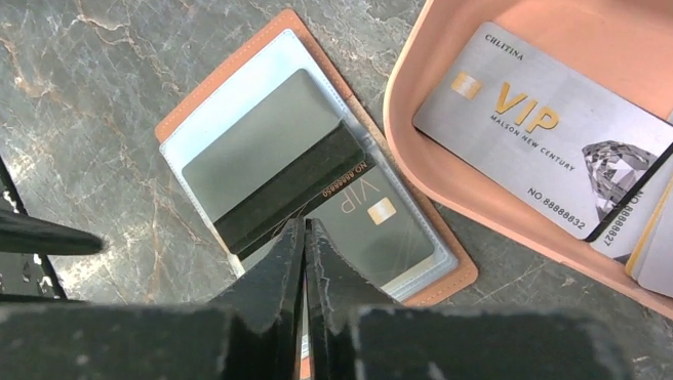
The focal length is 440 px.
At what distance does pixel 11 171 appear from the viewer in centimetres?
28.4

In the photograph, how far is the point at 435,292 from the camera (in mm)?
208

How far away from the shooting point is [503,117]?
0.190 m

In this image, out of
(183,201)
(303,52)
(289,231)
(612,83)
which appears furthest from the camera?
(183,201)

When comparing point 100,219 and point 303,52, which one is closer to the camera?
point 303,52

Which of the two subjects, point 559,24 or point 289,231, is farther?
point 559,24

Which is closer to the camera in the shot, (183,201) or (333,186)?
(333,186)

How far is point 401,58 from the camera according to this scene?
16.5 centimetres

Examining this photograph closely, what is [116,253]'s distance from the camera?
0.262 metres

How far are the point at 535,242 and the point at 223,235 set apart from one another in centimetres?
14.2

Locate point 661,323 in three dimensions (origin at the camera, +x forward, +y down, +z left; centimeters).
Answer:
(18.6, 5.3, -13.0)

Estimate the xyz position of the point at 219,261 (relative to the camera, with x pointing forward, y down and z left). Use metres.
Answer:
(0.242, 0.040, 0.065)

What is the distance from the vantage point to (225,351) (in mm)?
33

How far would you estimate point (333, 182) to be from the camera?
20.6 cm

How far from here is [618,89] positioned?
18.0cm

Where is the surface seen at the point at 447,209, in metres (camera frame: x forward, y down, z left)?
(0.207, 0.009, -0.051)

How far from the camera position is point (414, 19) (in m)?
0.206

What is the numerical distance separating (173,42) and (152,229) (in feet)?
0.357

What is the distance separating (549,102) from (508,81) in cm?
1.8

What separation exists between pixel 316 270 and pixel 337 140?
11.5 centimetres

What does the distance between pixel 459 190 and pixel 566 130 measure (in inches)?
1.91

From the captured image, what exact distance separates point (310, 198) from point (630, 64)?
0.142 meters

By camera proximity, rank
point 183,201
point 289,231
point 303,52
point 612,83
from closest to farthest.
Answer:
point 289,231, point 612,83, point 303,52, point 183,201
